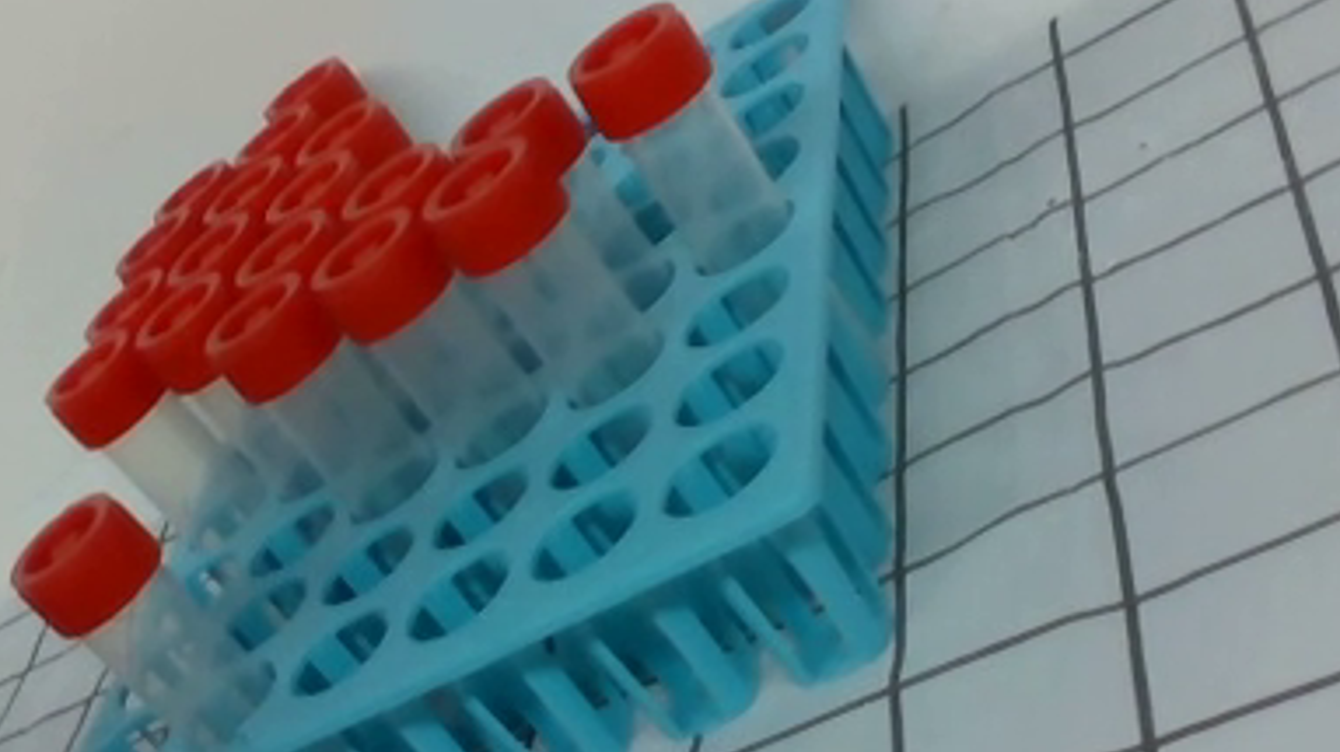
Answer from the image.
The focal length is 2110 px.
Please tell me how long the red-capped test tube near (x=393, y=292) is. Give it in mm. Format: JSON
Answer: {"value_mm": 57}
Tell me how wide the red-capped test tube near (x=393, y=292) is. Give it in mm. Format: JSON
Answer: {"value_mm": 23}
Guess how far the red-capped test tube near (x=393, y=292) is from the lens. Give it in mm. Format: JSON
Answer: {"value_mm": 439}
